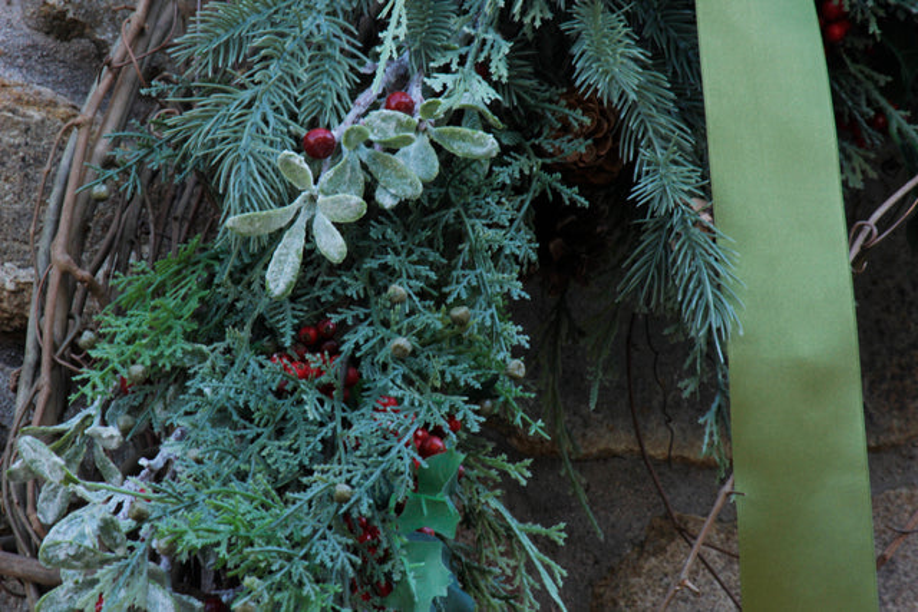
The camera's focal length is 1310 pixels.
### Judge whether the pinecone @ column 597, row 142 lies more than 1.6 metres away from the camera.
no

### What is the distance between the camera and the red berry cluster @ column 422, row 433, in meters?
0.616

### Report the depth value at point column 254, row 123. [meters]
0.646

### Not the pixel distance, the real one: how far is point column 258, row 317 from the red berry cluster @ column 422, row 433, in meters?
0.117

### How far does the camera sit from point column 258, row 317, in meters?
0.674

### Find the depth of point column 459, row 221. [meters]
0.666

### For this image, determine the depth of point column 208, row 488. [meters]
0.606

